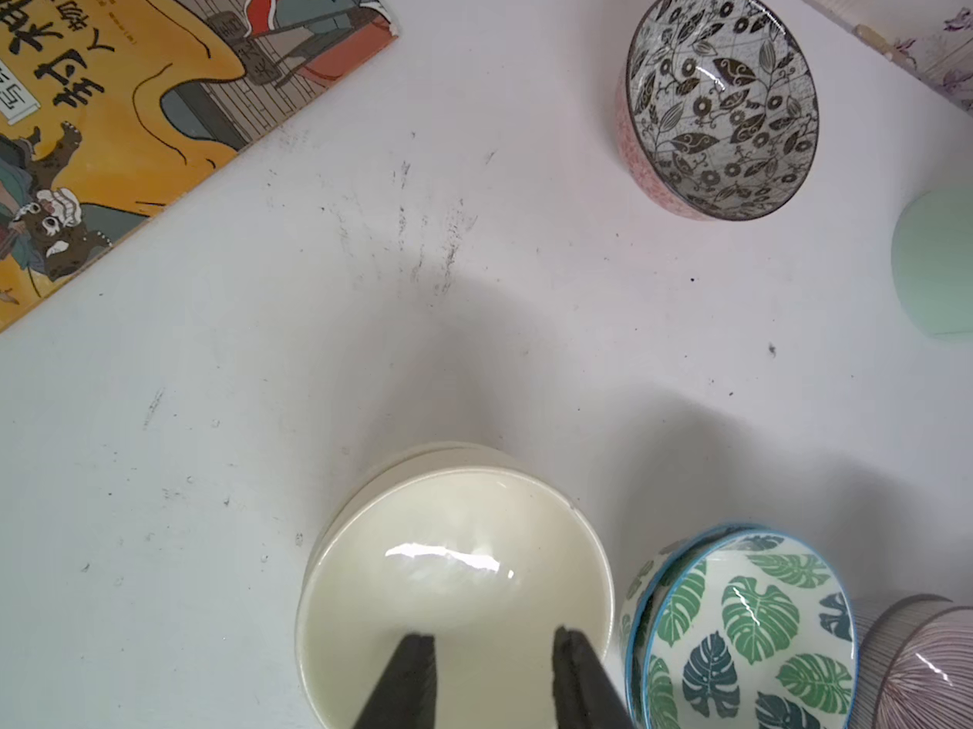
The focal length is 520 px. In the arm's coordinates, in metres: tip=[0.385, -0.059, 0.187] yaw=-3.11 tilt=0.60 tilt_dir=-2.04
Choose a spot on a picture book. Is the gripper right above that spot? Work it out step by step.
Picture book: at (45, 67)
Where the gripper would land: (412, 523)
Gap right in the picture ≈ -0.147 m
Gap up in the picture ≈ 0.177 m
Picture right, in the arm's axes = (cos(yaw), sin(yaw)) = (cos(-3.11), sin(-3.11)) = (-1.000, -0.032)
Picture up, in the arm's axes = (-sin(yaw), cos(yaw)) = (0.032, -1.000)
Move = gap right · picture right + gap up · picture up = -0.147 · (-1.000, -0.032) + 0.177 · (0.032, -1.000) = (0.153, -0.172) m
Target = tip + move = (0.385, -0.059) + (0.153, -0.172) = (0.538, -0.231) m
Distance to move = √(0.153² + (-0.172)²) = 0.230 m
Lined up (within 0.02 m)? 0.230 ≥ 0.02, so no
